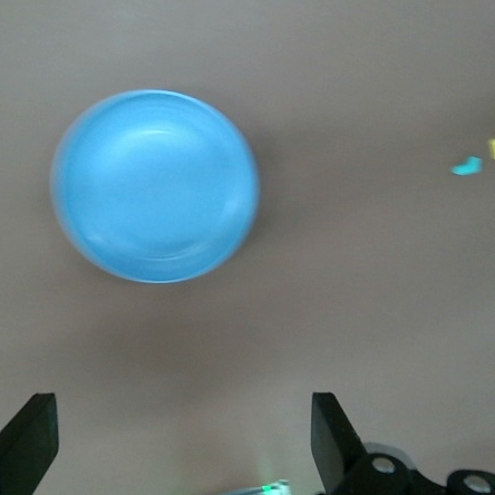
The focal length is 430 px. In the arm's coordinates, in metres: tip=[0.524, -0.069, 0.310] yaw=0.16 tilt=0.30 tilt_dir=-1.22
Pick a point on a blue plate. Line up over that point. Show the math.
Blue plate: at (156, 184)
Spot straight below the gripper: (184, 188)
Error right in the picture ≈ -0.028 m
Error up in the picture ≈ 0.004 m
Picture right, in the arm's axes = (cos(yaw), sin(yaw)) = (cos(0.16), sin(0.16)) = (0.987, 0.159)
Picture up, in the arm's axes = (-sin(yaw), cos(yaw)) = (-0.159, 0.987)
Move = error right · picture right + error up · picture up = -0.028 · (0.987, 0.159) + 0.004 · (-0.159, 0.987) = (-0.028, -0.001) m
Goal = tip + move = (0.524, -0.069) + (-0.028, -0.001) = (0.496, -0.070) m
Distance to move = √((-0.028)² + (-0.001)²) = 0.028 m
Lined up before the move (within 0.02 m)? 0.028 ≥ 0.02, so no
